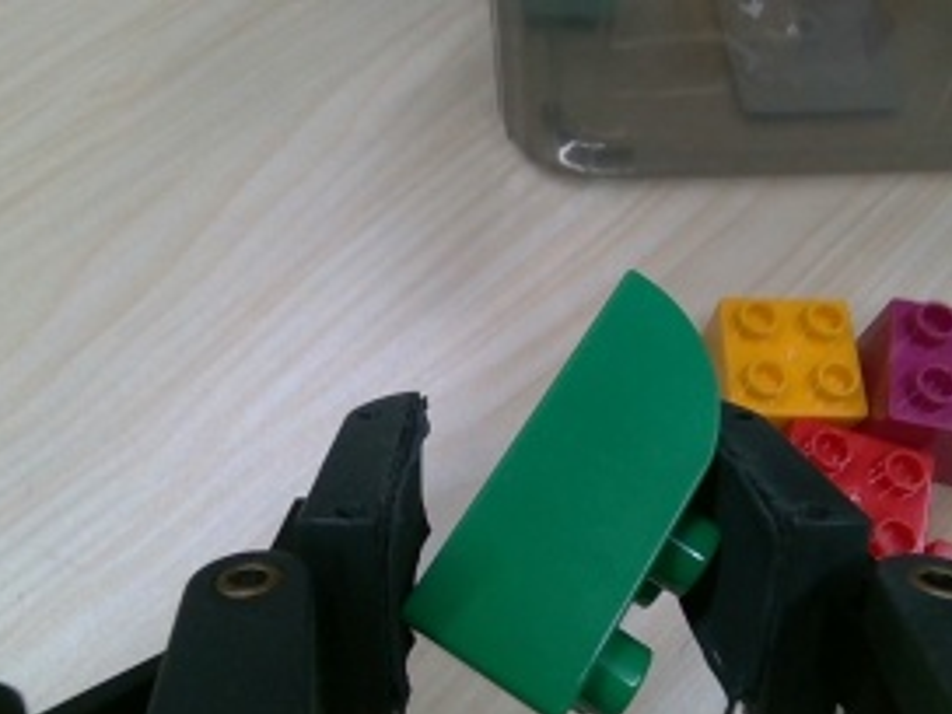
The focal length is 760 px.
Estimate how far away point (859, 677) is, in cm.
7.3
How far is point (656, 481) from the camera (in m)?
0.087
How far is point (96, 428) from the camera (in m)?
0.198
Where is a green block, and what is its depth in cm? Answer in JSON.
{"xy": [575, 526], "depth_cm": 8.5}
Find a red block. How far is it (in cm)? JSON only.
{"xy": [866, 477], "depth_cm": 16.8}
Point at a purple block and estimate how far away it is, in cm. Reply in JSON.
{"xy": [936, 362], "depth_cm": 16.8}
